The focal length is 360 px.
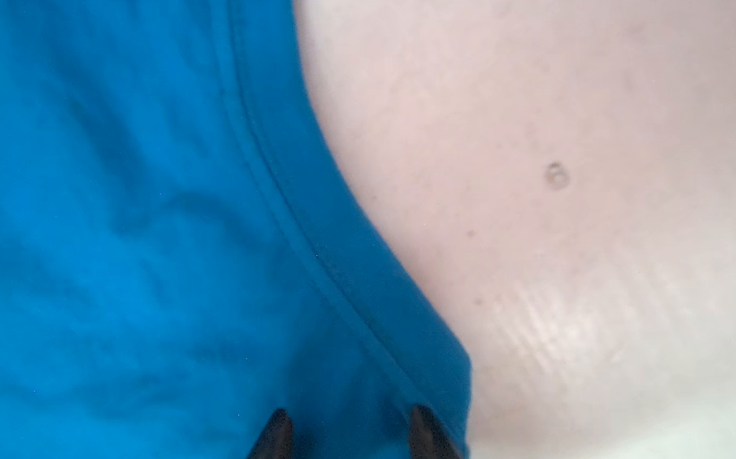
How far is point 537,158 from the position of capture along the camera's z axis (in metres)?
0.088

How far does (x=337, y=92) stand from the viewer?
0.088 metres

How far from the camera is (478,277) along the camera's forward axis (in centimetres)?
9.3

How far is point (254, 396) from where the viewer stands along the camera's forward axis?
9.7cm

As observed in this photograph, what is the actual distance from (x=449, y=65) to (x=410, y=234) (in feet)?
0.126

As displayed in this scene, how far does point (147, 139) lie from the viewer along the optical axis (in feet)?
0.283

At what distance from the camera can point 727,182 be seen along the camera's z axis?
0.281 feet

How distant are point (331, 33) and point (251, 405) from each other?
9.2cm

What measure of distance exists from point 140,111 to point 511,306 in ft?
0.335

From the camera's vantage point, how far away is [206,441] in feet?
0.328

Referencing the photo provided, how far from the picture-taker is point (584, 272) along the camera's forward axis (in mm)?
91

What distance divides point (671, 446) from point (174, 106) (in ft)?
0.476

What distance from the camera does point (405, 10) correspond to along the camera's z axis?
3.31 inches

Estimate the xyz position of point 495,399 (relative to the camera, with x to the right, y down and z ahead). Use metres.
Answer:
(0.033, 0.042, 0.098)

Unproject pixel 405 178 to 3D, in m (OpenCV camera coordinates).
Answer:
(0.009, -0.012, 0.090)

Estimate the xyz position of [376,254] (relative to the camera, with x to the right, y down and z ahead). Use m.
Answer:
(0.002, 0.006, 0.093)

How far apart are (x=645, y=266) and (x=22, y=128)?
0.156 metres

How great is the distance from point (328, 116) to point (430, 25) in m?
0.030
